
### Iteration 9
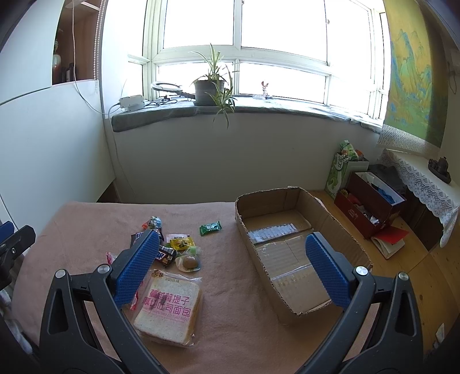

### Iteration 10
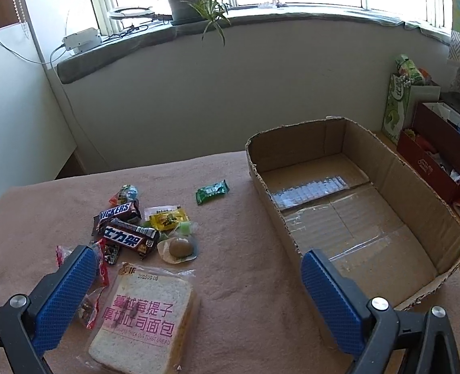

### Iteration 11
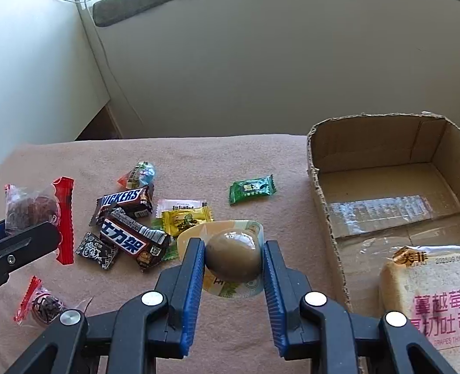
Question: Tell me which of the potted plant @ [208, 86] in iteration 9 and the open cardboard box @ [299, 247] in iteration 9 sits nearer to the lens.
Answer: The open cardboard box


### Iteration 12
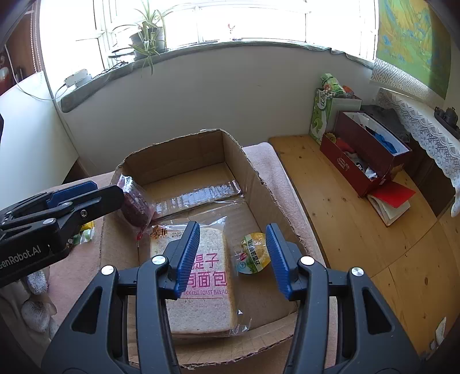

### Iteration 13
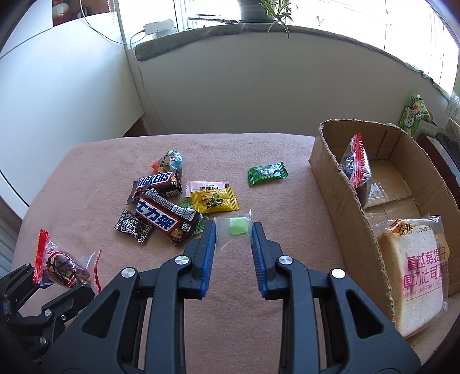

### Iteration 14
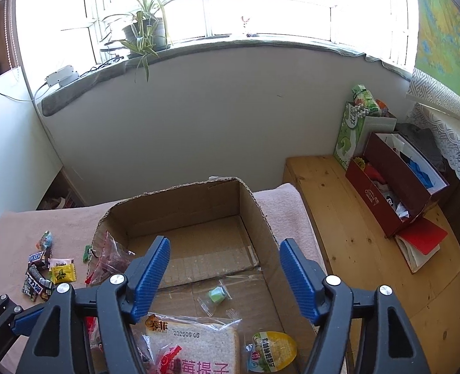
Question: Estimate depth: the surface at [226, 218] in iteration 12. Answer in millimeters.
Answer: 216 millimetres

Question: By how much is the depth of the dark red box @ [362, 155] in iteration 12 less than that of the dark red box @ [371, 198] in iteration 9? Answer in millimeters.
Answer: 112 millimetres

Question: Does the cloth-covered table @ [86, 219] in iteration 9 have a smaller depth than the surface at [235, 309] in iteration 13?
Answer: No

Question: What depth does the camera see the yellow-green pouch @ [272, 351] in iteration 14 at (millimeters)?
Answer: 114 millimetres

